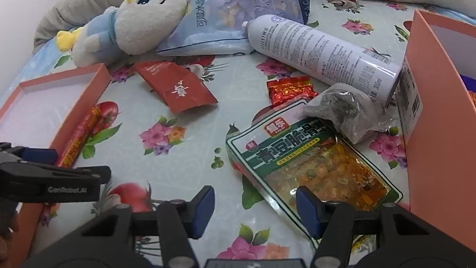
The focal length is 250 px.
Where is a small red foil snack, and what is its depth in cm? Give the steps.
Location: (284, 89)
Endpoints: (268, 94), (313, 86)
Size in pixels = sqrt((313 - 268)^2 + (94 - 86)^2) = 46 px
Physical size ≈ 5.2 cm
Distance from the camera = focal length * physical size / size in pixels = 250 * 5.2 / 46 = 28.3 cm
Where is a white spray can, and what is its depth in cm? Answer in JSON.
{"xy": [319, 54], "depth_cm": 26.9}
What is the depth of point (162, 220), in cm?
7.8
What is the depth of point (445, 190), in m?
0.127
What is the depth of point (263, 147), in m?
0.228
